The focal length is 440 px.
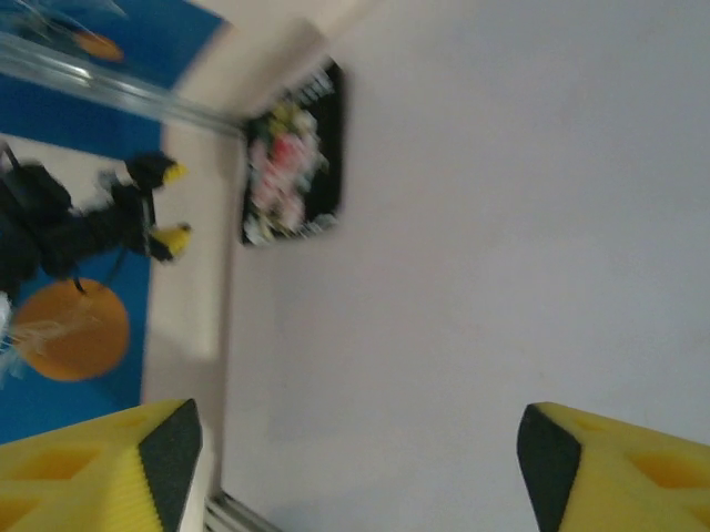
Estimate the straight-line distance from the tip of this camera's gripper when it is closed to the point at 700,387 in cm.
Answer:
27.3

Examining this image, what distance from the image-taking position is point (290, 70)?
0.729 m

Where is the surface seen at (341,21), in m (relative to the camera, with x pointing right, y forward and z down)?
(-0.017, 0.615, -0.348)

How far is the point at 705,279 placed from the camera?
267mm

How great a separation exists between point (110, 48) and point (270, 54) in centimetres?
25.1

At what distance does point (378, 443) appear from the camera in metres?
0.468

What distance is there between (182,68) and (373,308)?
54.1cm

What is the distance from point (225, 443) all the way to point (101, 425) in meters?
0.757

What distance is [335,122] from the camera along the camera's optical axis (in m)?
0.568

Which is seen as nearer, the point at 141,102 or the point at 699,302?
the point at 699,302

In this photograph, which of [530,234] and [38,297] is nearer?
[530,234]

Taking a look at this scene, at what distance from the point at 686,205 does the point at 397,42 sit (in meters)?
0.372

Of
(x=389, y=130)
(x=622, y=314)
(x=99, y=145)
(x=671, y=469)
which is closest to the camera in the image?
(x=671, y=469)

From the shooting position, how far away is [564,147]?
13.63 inches

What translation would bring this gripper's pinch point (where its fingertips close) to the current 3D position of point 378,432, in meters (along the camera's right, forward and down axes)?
(0.027, 0.376, 0.147)

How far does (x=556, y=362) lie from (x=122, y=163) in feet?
2.494

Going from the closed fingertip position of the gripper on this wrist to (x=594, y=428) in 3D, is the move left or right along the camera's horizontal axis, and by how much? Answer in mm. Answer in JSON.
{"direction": "right", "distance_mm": 42}

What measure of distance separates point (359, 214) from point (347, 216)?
0.023 metres

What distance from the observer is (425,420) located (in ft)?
1.388

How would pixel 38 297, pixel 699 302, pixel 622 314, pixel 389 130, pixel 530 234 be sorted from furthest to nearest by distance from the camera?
1. pixel 38 297
2. pixel 389 130
3. pixel 530 234
4. pixel 622 314
5. pixel 699 302

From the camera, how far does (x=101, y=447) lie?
0.070 metres

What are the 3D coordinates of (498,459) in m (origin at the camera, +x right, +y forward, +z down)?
(0.121, 0.359, 0.160)

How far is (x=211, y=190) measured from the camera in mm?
867

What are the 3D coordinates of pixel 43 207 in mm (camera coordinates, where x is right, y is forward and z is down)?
(-355, 495, -67)

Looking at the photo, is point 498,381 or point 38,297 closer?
point 498,381

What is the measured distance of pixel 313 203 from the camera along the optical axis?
57.1cm

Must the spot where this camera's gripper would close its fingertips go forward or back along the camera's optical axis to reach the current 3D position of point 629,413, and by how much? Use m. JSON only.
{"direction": "forward", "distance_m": 0.196}
